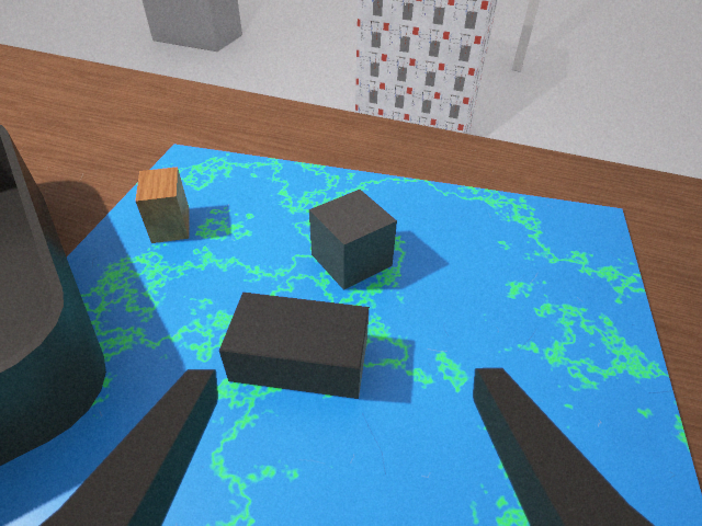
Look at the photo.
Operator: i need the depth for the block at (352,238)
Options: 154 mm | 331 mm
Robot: 331 mm
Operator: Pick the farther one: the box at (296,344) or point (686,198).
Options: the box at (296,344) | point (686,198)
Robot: point (686,198)
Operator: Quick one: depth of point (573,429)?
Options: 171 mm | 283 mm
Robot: 283 mm
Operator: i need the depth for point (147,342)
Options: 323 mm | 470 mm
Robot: 323 mm
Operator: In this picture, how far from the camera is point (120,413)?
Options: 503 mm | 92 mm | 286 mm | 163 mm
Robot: 286 mm
